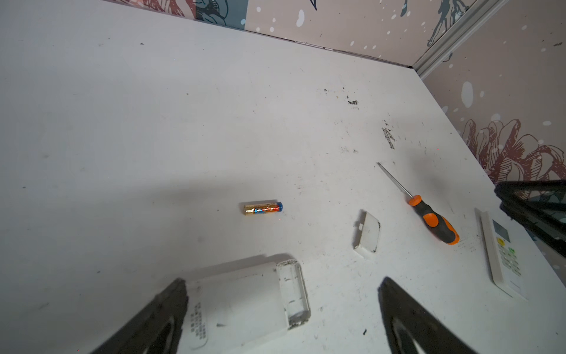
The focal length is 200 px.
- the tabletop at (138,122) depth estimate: 21.0 cm.
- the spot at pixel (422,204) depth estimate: 30.7 cm.
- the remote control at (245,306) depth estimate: 16.1 cm.
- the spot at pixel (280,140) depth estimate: 27.4 cm.
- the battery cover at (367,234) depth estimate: 24.8 cm.
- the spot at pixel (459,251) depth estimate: 31.3 cm.
